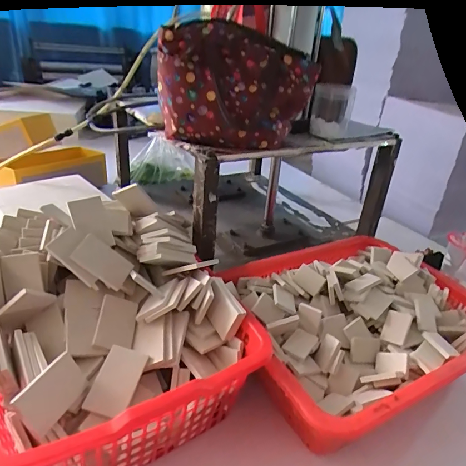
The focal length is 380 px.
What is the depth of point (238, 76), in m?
0.617
